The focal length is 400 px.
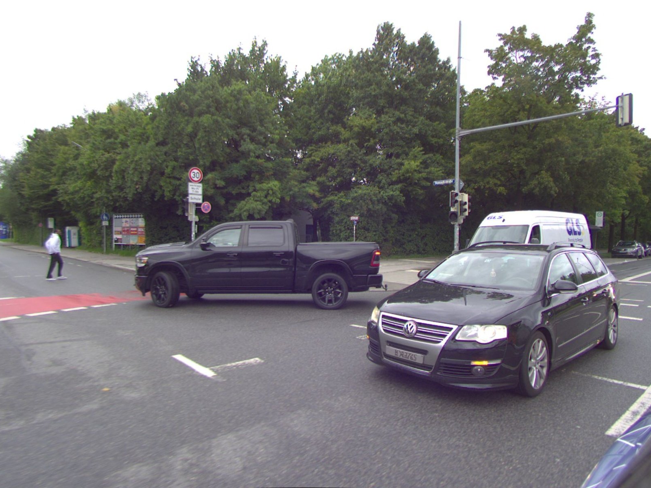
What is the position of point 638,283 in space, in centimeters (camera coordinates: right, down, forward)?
(1092, 132, 1471)

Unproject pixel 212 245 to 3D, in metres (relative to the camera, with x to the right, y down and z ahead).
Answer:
(-2.52, 0.04, 8.92)

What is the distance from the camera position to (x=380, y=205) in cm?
2335

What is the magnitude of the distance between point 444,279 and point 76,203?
35.5m

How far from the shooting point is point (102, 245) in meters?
32.4

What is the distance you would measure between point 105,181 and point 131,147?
311 centimetres

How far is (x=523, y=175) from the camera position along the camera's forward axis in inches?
987

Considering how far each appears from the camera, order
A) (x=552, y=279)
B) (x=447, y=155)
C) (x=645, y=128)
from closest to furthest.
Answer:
(x=552, y=279), (x=447, y=155), (x=645, y=128)

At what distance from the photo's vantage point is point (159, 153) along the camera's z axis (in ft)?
74.6

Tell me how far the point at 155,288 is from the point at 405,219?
812 inches

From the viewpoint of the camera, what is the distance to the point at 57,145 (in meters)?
37.6

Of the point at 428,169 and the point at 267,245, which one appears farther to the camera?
the point at 428,169

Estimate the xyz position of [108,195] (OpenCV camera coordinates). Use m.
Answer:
(-13.10, -2.78, 23.68)

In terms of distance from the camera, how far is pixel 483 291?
443 cm

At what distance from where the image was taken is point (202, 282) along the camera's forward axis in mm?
8948

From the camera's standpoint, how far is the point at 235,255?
29.3 feet

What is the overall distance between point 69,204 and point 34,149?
18310mm

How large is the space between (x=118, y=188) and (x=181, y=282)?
1684cm

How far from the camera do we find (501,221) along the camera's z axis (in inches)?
533

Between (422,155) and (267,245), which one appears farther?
(422,155)

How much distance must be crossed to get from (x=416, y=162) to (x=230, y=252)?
1703cm

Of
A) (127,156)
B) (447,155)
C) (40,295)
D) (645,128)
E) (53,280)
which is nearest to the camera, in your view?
(40,295)

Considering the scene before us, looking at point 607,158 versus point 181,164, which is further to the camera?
point 607,158
